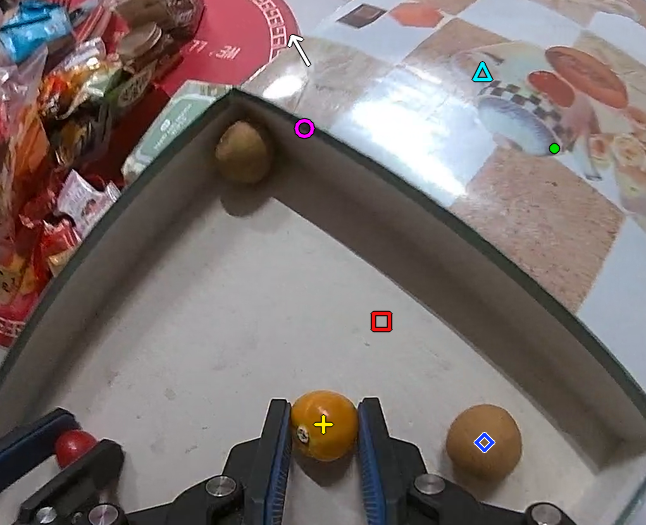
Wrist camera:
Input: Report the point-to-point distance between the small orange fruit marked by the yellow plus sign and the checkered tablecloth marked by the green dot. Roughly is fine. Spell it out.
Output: one hundred fifty-two millimetres
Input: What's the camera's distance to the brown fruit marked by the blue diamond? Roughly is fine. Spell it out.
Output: ninety-seven millimetres
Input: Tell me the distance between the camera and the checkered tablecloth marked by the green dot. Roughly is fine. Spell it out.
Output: one hundred fifty millimetres
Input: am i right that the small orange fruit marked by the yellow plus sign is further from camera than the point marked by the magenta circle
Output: no
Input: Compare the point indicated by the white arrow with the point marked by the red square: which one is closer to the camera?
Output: the point marked by the red square
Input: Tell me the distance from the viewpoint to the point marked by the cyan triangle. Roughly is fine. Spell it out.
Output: one hundred seventy-one millimetres
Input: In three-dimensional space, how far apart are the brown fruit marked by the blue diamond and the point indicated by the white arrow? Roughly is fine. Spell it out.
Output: five hundred forty-seven millimetres
